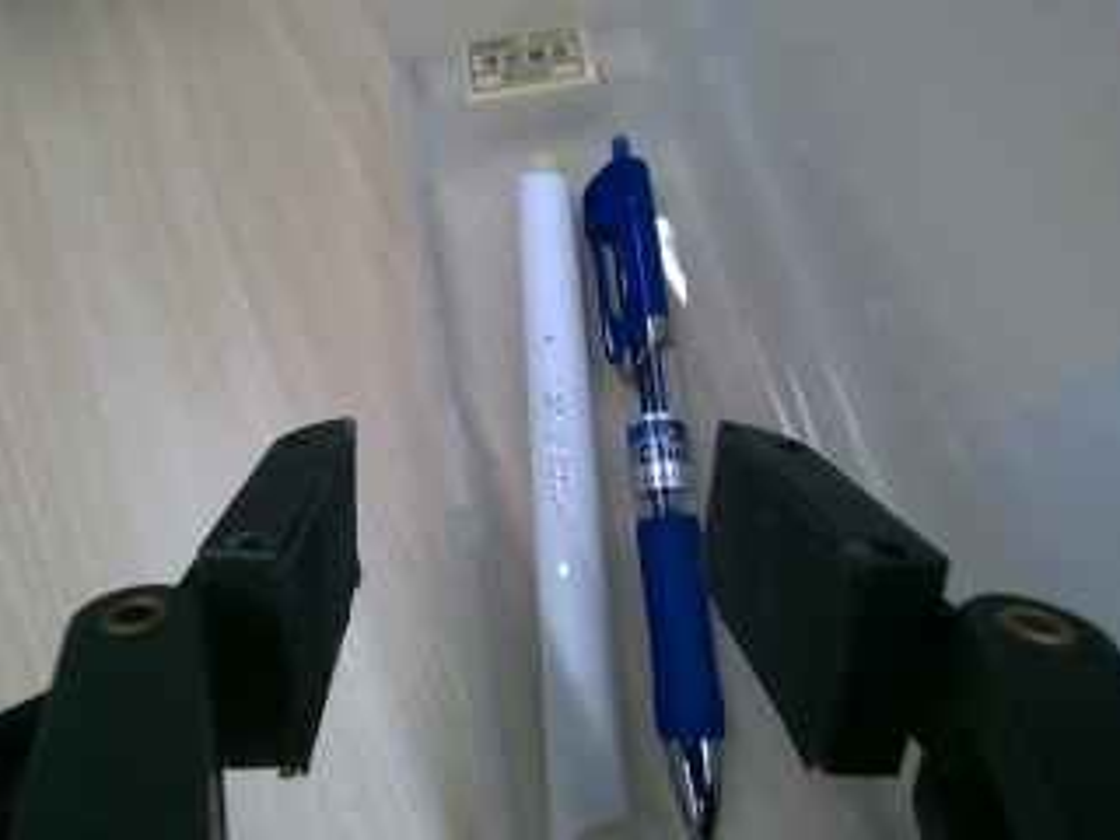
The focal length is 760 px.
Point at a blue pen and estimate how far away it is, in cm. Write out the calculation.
Pixel: (656, 456)
Edges: (636, 490), (691, 482)
Size in pixels = sqrt((691 - 636)^2 + (490 - 482)^2) = 56 px
Real size ≈ 1.0 cm
Distance = focal length * real size / size in pixels = 760 * 1.0 / 56 = 13.6 cm
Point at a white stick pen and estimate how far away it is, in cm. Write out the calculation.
Pixel: (558, 435)
Edges: (534, 496), (597, 493)
Size in pixels = sqrt((597 - 534)^2 + (496 - 493)^2) = 63 px
Real size ≈ 1.2 cm
Distance = focal length * real size / size in pixels = 760 * 1.2 / 63 = 14.5 cm
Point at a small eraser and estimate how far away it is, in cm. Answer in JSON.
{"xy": [544, 166], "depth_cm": 17.7}
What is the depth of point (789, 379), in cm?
16.1
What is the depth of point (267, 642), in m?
0.070
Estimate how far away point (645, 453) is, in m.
0.147
